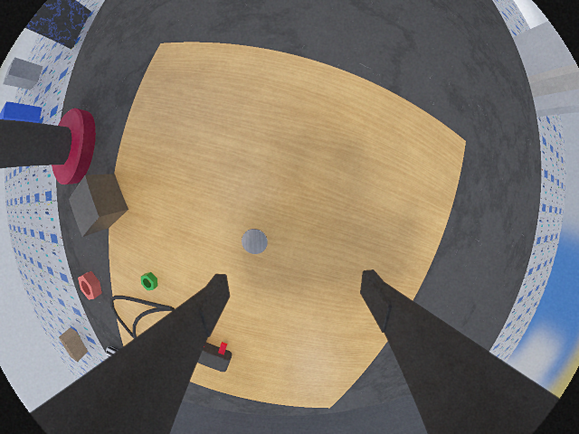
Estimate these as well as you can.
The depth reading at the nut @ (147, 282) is 16.0 cm.
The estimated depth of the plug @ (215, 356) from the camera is 16.4 cm.
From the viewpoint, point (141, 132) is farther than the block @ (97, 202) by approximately 2.5 cm.
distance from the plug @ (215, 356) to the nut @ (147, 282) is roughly 10.3 cm
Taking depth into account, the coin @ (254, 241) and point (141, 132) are 14.4 cm apart.
